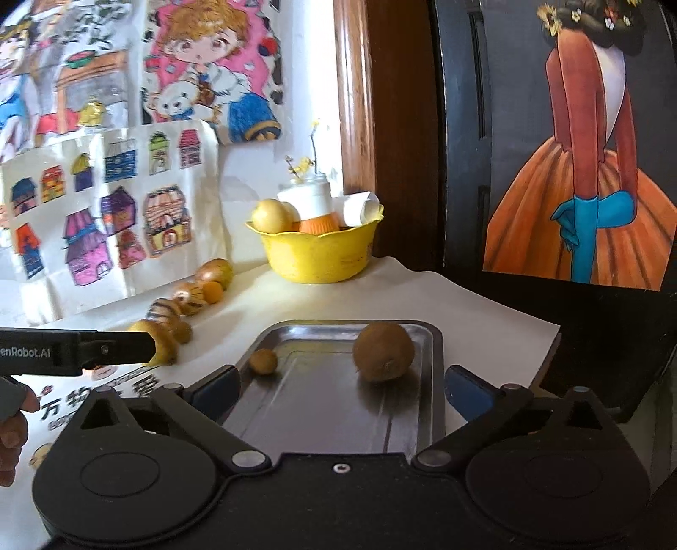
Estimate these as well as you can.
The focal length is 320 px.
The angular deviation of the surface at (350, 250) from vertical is 16 degrees.
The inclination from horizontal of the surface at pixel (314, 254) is 73 degrees.
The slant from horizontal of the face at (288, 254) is 70 degrees.
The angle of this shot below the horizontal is 24 degrees.
